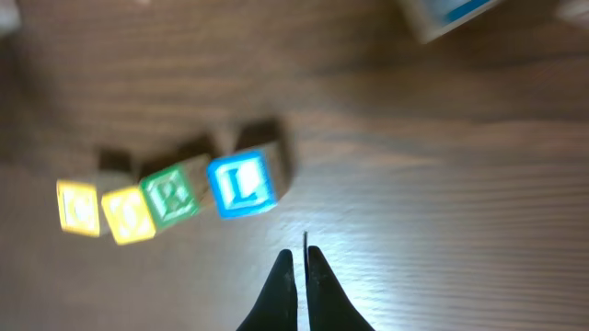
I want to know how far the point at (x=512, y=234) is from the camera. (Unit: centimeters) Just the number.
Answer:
15.1
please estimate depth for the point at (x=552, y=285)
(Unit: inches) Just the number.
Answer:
5.9
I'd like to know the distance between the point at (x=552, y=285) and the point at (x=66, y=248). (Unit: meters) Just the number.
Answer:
0.320
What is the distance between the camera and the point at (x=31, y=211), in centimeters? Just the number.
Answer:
23.3
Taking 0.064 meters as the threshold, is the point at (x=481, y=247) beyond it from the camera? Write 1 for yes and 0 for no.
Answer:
1
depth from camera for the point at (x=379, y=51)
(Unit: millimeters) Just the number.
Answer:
150
